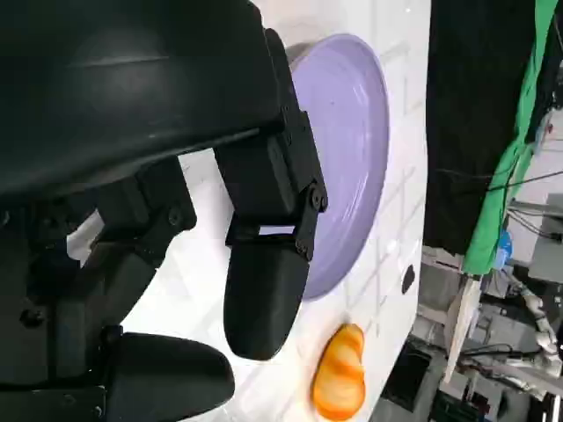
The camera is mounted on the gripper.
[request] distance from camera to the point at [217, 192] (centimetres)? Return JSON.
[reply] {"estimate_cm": 21.4}
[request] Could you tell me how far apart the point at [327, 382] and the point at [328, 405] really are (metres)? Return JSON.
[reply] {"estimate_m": 0.027}
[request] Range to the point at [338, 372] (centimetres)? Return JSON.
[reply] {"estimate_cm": 40.1}
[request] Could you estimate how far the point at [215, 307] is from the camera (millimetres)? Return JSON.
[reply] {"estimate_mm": 238}
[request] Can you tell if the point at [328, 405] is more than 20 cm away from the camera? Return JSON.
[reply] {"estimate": true}
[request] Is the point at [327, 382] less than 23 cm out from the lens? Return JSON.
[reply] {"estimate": false}
